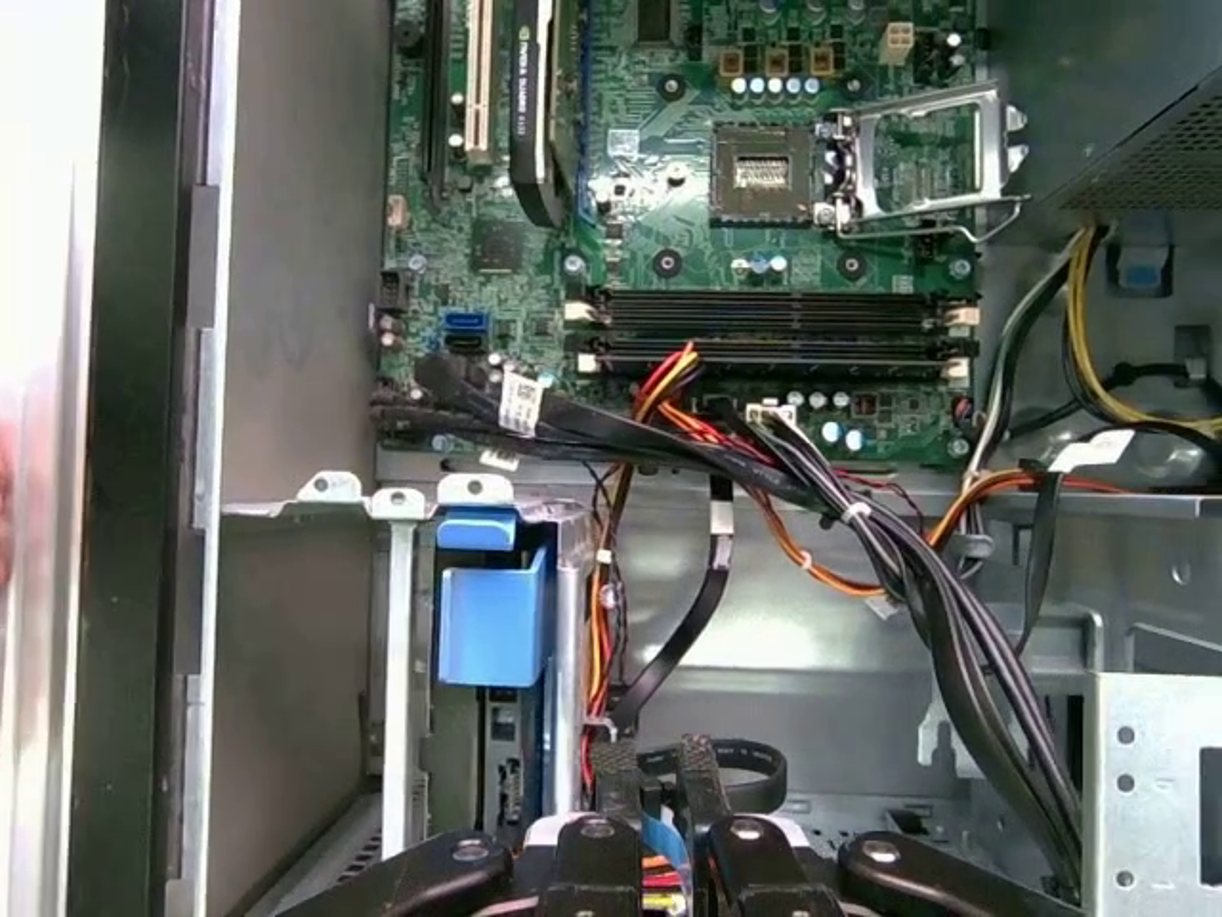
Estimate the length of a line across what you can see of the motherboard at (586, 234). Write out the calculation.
Real span ≈ 23.1 cm
Edges: (386, 234), (953, 234)
Apparent span = 953 - 386 = 567 px
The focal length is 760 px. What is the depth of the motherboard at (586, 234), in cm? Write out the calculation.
Depth = focal length * real span / apparent span = 760 * 23.1 / 567 = 31.0 cm
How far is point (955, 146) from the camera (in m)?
0.302
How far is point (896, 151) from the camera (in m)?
0.304
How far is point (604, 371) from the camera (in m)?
0.300
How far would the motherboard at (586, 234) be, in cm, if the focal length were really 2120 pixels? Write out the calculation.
Depth = focal length * real span / apparent span = 2120 * 23.1 / 567 = 86.4 cm
